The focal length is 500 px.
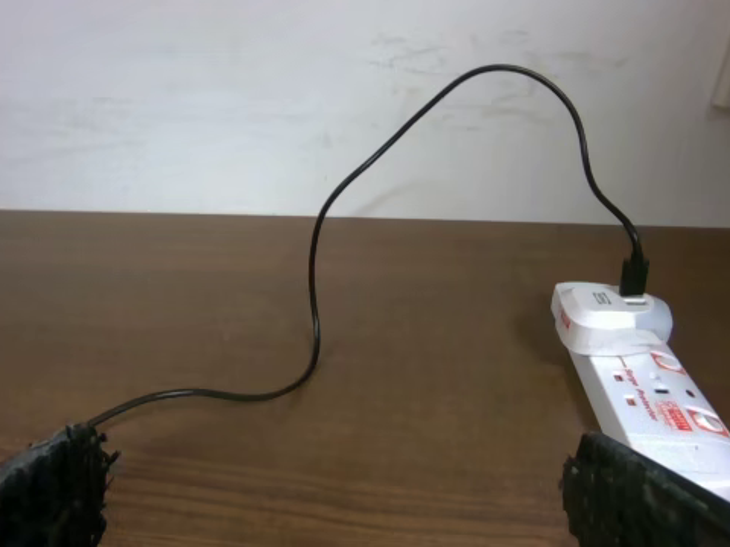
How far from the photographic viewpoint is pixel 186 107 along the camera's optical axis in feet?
1.88

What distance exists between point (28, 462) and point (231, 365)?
31.0 centimetres

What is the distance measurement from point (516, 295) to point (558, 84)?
0.24m

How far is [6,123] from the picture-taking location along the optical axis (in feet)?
1.95

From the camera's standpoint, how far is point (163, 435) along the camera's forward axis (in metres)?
0.31

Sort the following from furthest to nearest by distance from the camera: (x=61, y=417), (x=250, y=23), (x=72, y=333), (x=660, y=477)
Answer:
1. (x=250, y=23)
2. (x=72, y=333)
3. (x=61, y=417)
4. (x=660, y=477)

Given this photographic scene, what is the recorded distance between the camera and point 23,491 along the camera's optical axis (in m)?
0.07

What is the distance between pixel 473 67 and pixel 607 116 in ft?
0.52

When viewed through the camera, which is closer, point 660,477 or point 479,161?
point 660,477

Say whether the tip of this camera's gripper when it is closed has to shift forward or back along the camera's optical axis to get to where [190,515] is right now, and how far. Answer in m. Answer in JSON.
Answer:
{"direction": "forward", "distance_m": 0.171}

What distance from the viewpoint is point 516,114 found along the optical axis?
0.56 metres

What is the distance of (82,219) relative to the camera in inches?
24.42

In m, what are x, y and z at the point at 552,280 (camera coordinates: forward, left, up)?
(0.494, -0.184, -0.007)

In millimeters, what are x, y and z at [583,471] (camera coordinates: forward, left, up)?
(93, -40, -37)

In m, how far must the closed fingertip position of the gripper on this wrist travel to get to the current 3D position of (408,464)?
0.22

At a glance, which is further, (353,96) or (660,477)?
(353,96)

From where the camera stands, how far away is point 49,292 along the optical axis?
0.47 m

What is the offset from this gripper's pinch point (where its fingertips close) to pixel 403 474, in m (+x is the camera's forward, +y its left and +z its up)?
(0.198, -0.027, -0.084)

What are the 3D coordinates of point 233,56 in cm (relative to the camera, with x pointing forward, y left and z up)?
(54.4, 14.8, 24.3)

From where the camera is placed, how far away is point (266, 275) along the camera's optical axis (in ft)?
1.63

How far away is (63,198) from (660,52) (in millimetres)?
730

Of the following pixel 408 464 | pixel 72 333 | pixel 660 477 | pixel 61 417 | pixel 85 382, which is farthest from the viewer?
pixel 72 333

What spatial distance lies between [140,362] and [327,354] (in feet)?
0.48

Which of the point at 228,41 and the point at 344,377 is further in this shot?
the point at 228,41

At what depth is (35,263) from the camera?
1.694ft

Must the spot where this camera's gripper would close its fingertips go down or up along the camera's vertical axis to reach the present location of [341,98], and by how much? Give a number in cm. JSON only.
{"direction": "up", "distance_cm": 23.4}

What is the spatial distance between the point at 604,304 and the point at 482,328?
0.333 feet
